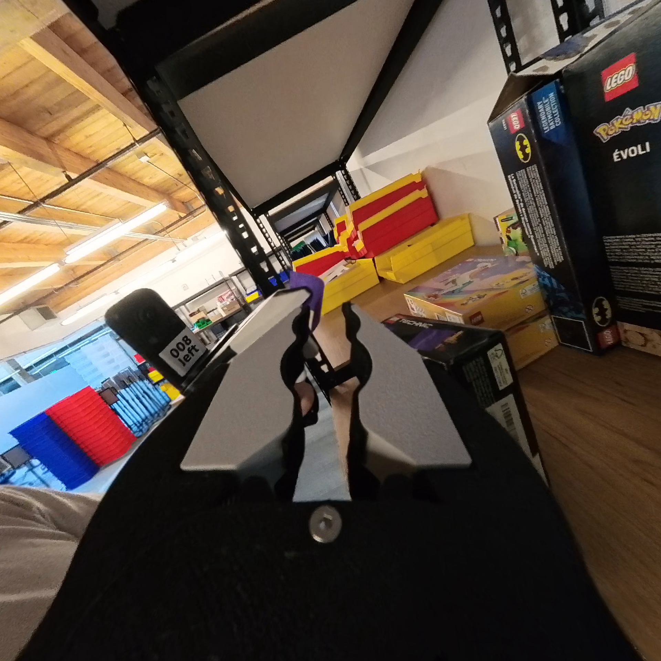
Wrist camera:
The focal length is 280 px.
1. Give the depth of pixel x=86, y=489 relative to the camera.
about 4.20 metres
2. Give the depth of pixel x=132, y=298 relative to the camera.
about 0.23 metres
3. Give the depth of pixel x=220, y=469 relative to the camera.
about 0.06 metres
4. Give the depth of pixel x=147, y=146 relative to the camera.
about 3.47 metres
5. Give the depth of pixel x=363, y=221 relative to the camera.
about 1.00 metres
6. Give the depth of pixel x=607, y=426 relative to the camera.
about 0.23 metres
